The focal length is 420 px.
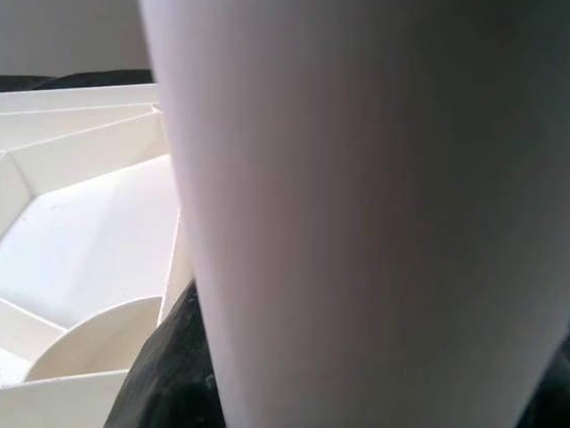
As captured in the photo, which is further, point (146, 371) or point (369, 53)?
point (146, 371)

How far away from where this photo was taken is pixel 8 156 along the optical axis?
365mm

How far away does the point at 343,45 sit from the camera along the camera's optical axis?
4.4cm

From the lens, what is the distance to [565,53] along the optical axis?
0.135ft

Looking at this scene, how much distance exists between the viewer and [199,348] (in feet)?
0.214

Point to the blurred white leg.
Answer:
(381, 210)

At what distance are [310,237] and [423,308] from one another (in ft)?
0.058

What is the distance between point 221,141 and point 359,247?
22mm

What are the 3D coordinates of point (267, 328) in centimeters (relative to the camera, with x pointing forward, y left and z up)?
(6.0, 0.2, -1.6)

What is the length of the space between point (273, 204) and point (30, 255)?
1.182 feet

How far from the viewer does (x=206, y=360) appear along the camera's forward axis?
0.064 m

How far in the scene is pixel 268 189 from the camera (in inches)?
2.07

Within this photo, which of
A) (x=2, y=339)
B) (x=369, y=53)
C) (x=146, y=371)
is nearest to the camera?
(x=369, y=53)

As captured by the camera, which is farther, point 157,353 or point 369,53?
point 157,353

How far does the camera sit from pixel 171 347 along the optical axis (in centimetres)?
6.5

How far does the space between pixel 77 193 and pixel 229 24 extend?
1.311ft

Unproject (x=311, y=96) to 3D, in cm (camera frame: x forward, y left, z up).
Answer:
(4.7, -0.3, 1.3)

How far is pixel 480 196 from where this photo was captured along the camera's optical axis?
0.153ft
